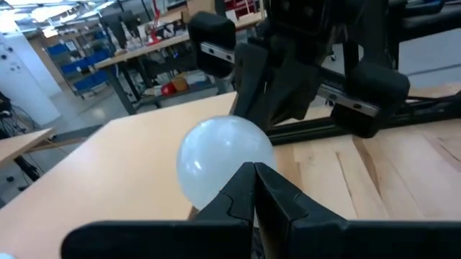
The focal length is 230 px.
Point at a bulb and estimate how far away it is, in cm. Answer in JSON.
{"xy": [226, 142], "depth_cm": 12.5}
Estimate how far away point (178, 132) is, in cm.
86.6
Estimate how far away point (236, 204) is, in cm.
6.5
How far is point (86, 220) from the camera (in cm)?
57.9
